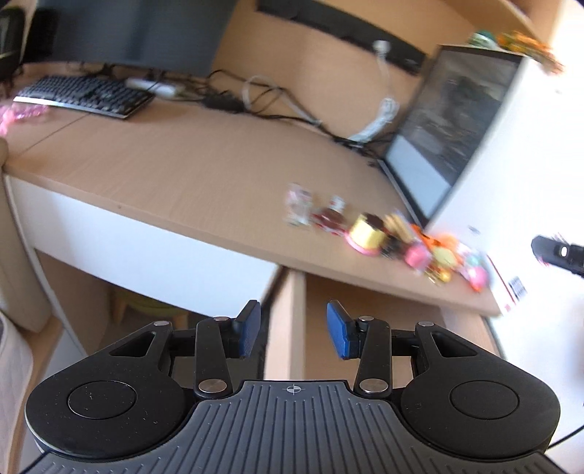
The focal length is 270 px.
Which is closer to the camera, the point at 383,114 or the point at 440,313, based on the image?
the point at 440,313

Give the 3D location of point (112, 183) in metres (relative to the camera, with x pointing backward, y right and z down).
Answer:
(-0.309, -0.245, -0.078)

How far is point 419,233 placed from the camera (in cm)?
45.7

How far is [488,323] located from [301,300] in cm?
44.2

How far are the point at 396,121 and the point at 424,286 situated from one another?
553mm

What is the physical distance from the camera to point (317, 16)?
0.547 meters

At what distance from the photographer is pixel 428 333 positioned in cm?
8.2

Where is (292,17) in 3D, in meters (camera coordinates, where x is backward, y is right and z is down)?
(-0.553, 0.006, -0.609)

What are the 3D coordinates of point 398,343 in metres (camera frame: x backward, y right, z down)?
(-0.088, 0.039, 0.037)

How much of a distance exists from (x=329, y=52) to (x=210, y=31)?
1.104 feet

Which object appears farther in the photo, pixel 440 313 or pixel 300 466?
pixel 440 313

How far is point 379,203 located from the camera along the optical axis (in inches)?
21.89

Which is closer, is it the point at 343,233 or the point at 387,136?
the point at 343,233

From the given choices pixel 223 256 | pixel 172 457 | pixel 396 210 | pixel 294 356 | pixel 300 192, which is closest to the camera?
pixel 172 457

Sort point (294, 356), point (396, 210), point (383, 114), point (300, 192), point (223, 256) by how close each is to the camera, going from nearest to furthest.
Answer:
point (294, 356) → point (223, 256) → point (300, 192) → point (396, 210) → point (383, 114)

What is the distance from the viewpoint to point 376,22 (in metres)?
0.554

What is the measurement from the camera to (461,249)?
470mm

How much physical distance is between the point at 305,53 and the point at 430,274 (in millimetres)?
659

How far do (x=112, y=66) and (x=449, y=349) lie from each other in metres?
0.987

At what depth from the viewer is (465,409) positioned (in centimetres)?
4.4

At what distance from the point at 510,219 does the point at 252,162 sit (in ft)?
1.814

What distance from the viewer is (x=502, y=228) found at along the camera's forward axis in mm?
453

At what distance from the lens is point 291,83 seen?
2.280 feet
